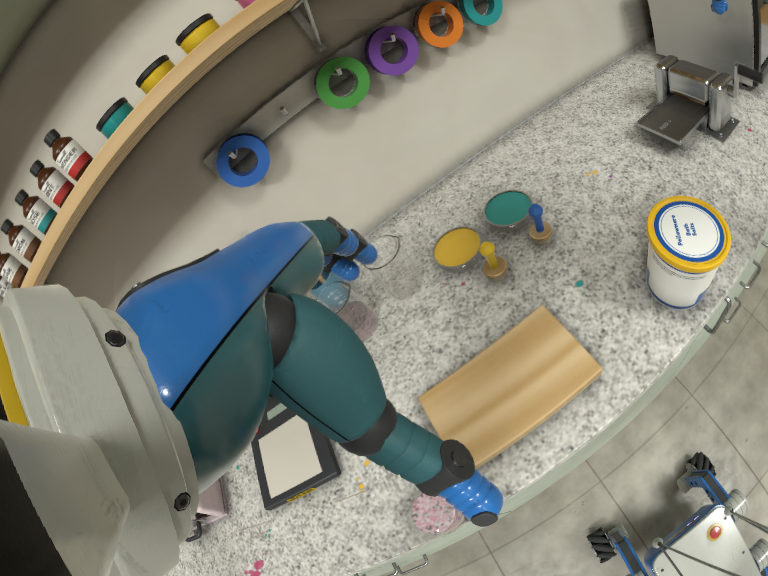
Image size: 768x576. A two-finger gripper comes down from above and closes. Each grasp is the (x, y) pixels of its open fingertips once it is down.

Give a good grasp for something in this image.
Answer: [[525, 224], [551, 217]]

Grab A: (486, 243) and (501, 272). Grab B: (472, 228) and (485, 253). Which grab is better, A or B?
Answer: A

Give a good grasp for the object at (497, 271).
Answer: [[478, 263], [503, 252]]

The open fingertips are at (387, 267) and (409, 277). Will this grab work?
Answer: Yes

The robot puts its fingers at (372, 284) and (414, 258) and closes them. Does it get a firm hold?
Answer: Yes

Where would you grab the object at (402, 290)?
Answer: [[375, 286], [414, 250]]

